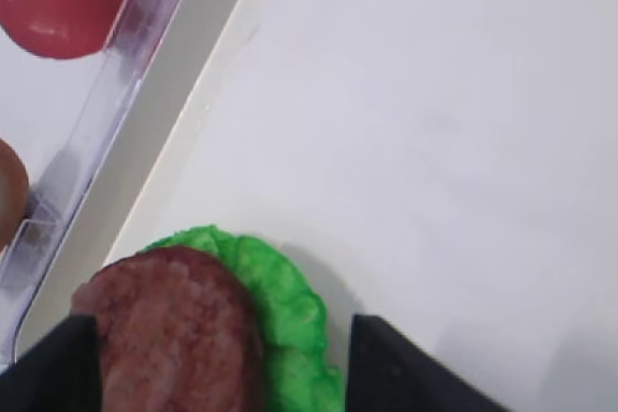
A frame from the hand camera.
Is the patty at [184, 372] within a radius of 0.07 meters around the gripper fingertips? no
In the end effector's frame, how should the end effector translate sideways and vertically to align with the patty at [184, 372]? left: 0.013 meters / down: 0.055 meters
